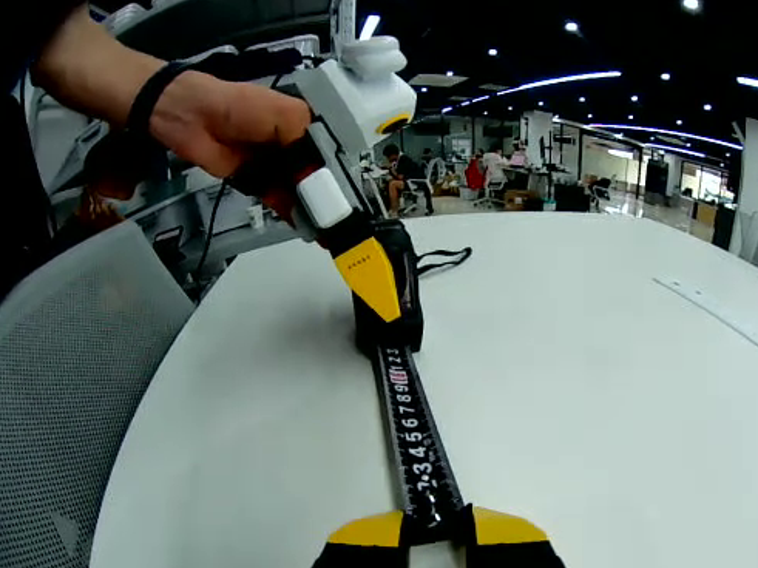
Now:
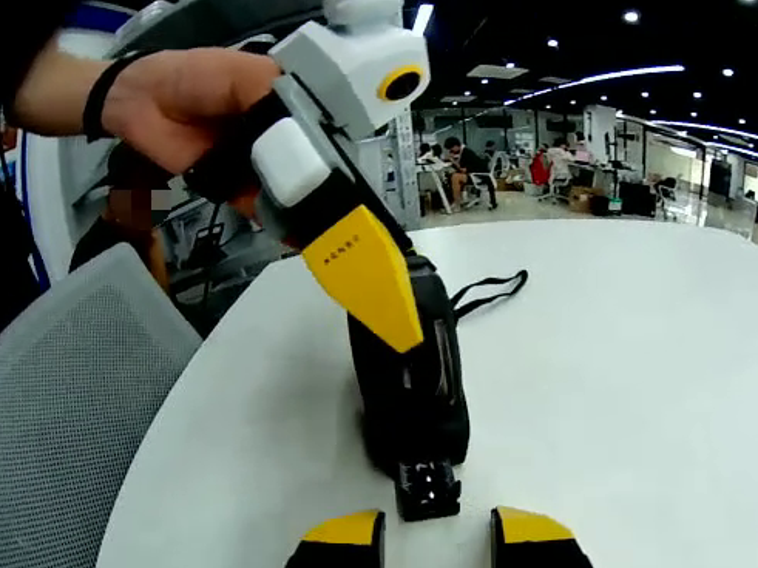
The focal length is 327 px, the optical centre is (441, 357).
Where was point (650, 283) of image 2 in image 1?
[559, 251]
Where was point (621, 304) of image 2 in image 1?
[532, 263]
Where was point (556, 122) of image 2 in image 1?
[493, 128]
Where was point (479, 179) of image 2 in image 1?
[415, 185]
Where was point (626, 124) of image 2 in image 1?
[562, 128]
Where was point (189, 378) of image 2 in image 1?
[192, 330]
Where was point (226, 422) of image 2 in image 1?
[237, 346]
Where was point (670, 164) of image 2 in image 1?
[606, 165]
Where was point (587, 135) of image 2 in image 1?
[523, 139]
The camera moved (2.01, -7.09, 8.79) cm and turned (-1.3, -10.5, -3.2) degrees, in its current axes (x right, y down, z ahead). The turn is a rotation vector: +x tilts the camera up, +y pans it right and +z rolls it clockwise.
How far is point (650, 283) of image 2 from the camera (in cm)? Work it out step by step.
Match in image 1: (559, 251)
Lens distortion: too large to triangulate
Depth by eye ≈ 32.0 cm
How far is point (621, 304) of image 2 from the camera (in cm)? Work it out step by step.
Match in image 1: (532, 263)
Lens distortion: too large to triangulate
Depth by eye ≈ 28.1 cm
